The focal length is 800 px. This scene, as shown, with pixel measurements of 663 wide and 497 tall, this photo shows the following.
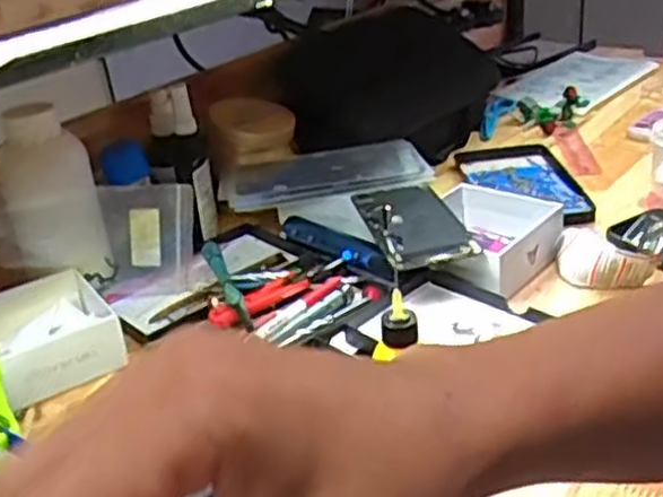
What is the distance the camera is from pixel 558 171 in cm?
79.8

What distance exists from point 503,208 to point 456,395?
19.64 inches

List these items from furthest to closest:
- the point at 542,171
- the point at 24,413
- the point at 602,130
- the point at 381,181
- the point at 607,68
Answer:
the point at 607,68 > the point at 602,130 > the point at 542,171 > the point at 381,181 > the point at 24,413

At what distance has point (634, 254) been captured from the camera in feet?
1.980

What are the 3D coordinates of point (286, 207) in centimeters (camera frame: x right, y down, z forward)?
(-4.1, -3.7, 72.8)

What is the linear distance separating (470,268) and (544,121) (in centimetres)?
35.6

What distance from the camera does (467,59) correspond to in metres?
0.957

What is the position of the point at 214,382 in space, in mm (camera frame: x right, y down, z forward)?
(-26, 29, 176)

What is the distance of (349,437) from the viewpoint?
191 mm

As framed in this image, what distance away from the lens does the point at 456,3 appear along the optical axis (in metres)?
1.009

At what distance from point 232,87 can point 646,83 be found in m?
0.515

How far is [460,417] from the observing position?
0.218 meters

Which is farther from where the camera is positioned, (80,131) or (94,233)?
(80,131)

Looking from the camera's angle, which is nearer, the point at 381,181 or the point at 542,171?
the point at 381,181

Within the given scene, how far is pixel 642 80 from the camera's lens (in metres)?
1.005

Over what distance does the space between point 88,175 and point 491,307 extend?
13.29 inches

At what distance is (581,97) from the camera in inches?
36.59

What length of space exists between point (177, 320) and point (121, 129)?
208 millimetres

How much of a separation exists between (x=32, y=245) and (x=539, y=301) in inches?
16.18

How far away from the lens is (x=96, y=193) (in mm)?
655

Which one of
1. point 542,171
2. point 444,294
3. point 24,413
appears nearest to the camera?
point 24,413

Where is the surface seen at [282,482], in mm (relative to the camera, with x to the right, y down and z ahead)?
(-11, 53, 180)

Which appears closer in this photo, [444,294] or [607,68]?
[444,294]
